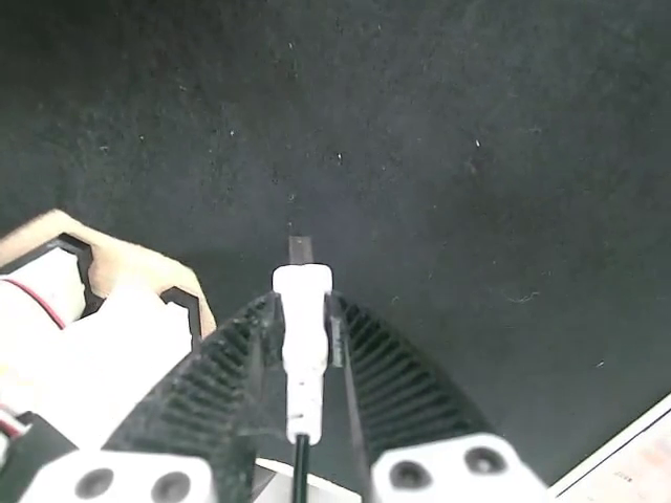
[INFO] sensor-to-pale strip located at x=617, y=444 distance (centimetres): 28
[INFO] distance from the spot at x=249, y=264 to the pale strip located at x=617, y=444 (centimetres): 24
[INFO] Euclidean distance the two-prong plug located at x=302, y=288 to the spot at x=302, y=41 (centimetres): 10
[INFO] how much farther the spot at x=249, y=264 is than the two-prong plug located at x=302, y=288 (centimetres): 8
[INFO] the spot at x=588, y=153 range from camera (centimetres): 21
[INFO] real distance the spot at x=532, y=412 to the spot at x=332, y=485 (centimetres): 13
